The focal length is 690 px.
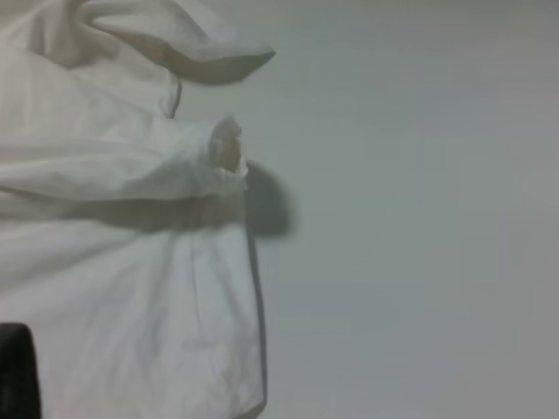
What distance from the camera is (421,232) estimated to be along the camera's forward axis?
464mm

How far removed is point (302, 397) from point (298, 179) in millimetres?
158

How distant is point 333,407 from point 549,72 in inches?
14.18

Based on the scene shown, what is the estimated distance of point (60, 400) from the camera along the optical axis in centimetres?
37.7

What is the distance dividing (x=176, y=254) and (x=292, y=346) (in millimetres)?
92

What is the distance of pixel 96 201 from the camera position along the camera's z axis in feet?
1.445

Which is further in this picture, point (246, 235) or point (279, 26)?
point (279, 26)

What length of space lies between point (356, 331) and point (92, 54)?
31.6 cm

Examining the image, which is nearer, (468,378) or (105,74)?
(468,378)

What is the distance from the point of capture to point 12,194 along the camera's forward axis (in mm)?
452

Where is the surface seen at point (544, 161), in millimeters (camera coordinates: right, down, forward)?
(196, -36, 514)

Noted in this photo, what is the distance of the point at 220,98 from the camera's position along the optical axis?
53.3cm

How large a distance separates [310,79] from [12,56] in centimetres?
23.6

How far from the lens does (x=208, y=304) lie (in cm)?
41.8

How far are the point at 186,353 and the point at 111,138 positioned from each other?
0.570 feet

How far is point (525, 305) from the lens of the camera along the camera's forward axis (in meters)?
0.430

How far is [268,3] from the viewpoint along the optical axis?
62.8 cm

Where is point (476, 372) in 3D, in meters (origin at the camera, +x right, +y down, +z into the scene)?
(0.112, 0.093, 0.399)

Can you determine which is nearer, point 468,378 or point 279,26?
point 468,378

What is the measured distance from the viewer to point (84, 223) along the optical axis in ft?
1.422

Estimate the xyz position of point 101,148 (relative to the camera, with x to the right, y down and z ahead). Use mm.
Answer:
(-115, -39, 444)
